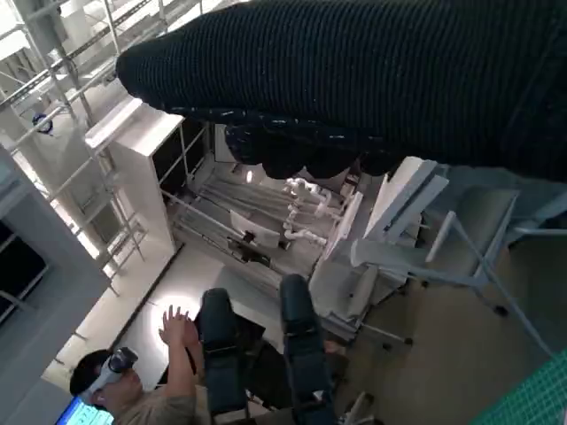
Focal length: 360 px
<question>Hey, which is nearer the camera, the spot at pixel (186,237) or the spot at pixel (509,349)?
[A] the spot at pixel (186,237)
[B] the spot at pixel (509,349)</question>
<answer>B</answer>
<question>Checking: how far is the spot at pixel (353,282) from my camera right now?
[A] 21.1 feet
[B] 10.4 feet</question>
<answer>B</answer>
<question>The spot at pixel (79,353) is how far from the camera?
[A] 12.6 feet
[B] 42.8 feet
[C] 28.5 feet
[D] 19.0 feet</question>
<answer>A</answer>
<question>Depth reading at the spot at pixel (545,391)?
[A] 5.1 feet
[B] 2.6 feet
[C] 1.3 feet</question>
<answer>C</answer>
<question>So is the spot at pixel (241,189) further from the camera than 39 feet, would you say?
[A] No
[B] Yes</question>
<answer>A</answer>
